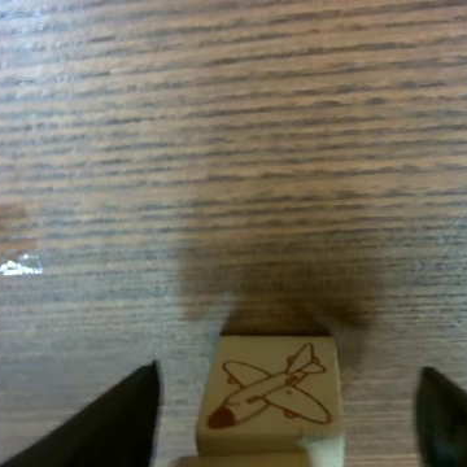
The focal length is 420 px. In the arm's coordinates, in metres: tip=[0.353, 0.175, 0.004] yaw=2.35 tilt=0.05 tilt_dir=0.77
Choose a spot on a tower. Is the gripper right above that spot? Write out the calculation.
Tower: pixel (263, 391)
Spot straight below the gripper: (286, 386)
Gap right in the image ≈ -0.005 m
Gap up in the image ≈ 0.002 m
Image right, in the arm's axes = (cos(yaw), sin(yaw)) = (cos(2.35), sin(2.35)) = (-0.703, 0.711)
Image up, in the arm's axes = (-sin(yaw), cos(yaw)) = (-0.711, -0.703)
Move = gap right * image right + gap up * image up = -0.005 * (-0.703, 0.711) + 0.002 * (-0.711, -0.703) = (0.002, -0.005) m
New position = tip + move = (0.353, 0.175) + (0.002, -0.005) = (0.355, 0.170) m
Length of the move = sqrt(0.002^2 + (-0.005)^2) = 0.005 m
Lined up (within 0.02 m)? 0.005 < 0.02, so yes
